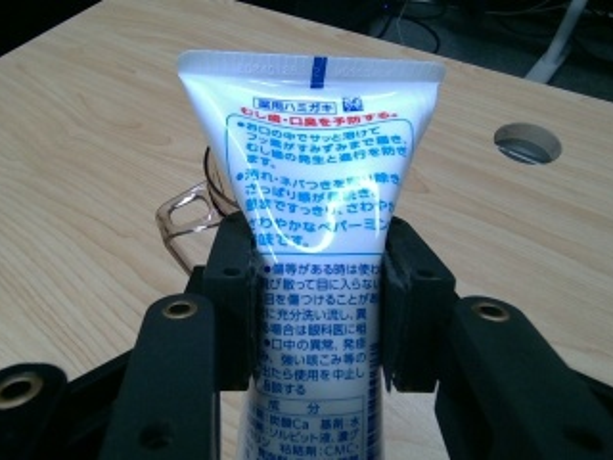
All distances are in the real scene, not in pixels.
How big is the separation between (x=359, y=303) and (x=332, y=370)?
0.048 ft

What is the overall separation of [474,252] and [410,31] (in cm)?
162.8

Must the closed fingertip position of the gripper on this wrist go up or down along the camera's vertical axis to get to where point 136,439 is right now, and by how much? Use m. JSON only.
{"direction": "down", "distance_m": 0.017}

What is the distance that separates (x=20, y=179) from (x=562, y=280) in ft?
1.38

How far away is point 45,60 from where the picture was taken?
0.46 meters

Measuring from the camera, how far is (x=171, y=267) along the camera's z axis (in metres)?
0.28

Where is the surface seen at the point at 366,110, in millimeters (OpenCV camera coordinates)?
(13, -26, 90)

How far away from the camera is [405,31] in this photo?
1.67m

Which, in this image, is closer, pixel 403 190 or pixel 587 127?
pixel 403 190

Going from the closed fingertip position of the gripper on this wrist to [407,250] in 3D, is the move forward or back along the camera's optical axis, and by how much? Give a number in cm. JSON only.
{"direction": "back", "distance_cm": 2.6}

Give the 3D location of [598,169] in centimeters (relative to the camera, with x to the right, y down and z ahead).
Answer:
(21.7, -4.5, 32.5)

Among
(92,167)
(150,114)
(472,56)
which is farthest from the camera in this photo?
(472,56)

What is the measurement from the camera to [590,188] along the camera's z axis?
31.4 centimetres

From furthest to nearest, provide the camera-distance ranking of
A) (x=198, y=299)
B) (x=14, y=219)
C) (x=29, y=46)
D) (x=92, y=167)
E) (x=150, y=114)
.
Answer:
(x=29, y=46), (x=150, y=114), (x=92, y=167), (x=14, y=219), (x=198, y=299)

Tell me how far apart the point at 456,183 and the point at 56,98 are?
0.40 metres

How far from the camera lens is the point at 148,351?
60mm

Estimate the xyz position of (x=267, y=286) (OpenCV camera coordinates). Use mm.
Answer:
(-8, 12, 85)

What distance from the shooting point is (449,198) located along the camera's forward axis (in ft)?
1.03

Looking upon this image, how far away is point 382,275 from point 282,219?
0.02 m

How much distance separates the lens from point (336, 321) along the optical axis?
3.35 inches

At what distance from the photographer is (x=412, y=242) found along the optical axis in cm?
9.1

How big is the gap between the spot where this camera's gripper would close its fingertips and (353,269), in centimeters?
2.8

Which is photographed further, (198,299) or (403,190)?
(403,190)

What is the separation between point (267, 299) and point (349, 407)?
0.090ft

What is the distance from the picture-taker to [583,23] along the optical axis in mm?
1650

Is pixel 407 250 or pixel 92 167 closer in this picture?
pixel 407 250

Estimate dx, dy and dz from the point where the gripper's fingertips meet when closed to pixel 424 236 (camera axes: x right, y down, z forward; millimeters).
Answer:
(80, -2, 180)
